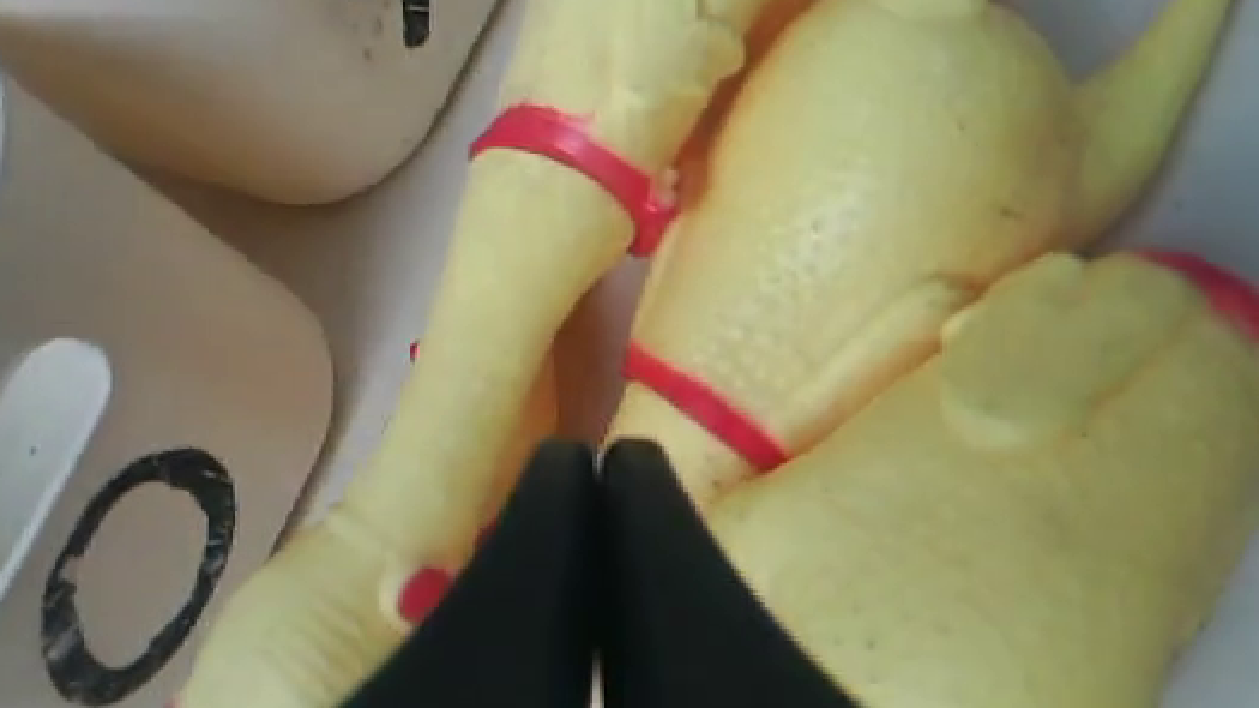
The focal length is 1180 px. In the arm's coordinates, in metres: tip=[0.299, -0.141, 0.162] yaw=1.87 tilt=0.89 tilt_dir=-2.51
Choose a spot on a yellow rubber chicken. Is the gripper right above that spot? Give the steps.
Yellow rubber chicken: at (1001, 550)
Where the gripper would land: (815, 642)
Offset right in the image: about 0.033 m
Offset up in the image: about 0.014 m
Image right, in the arm's axes = (cos(yaw), sin(yaw)) = (cos(1.87), sin(1.87)) = (-0.295, 0.956)
Image up, in the arm's axes = (-sin(yaw), cos(yaw)) = (-0.956, -0.295)
Move = offset right * image right + offset up * image up = 0.033 * (-0.295, 0.956) + 0.014 * (-0.956, -0.295) = (-0.023, 0.027) m
Goal = tip + move = (0.299, -0.141) + (-0.023, 0.027) = (0.276, -0.114) m
Distance to move = sqrt((-0.023)^2 + 0.027^2) = 0.035 m
Lined up (within 0.02 m)? 0.035 >= 0.02, so no
